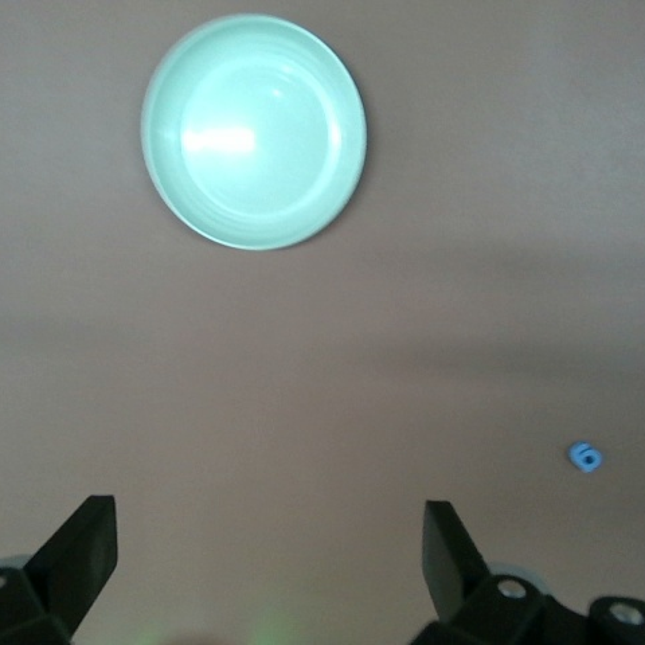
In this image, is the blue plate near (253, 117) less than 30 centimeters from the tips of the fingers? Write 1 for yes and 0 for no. 0
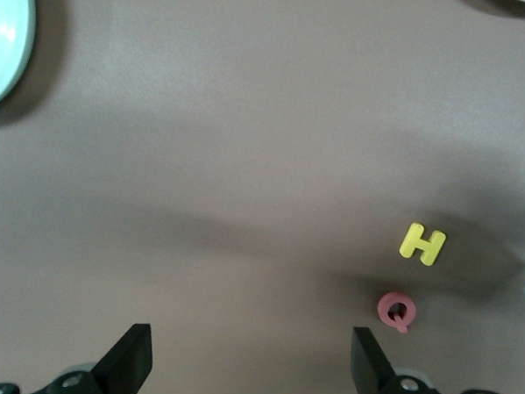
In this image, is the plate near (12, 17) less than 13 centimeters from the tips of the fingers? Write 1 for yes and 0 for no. 0
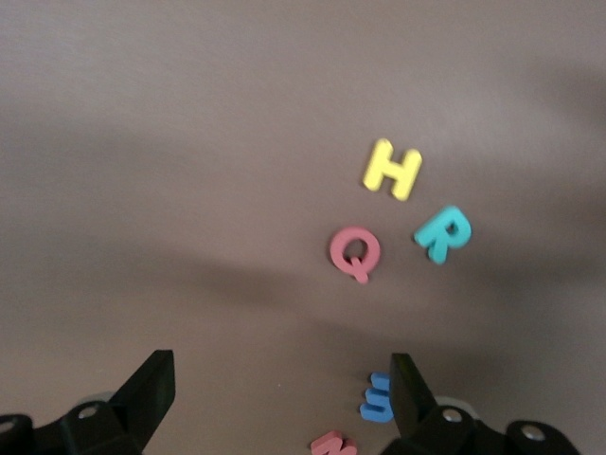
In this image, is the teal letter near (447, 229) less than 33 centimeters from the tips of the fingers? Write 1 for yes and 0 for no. 1
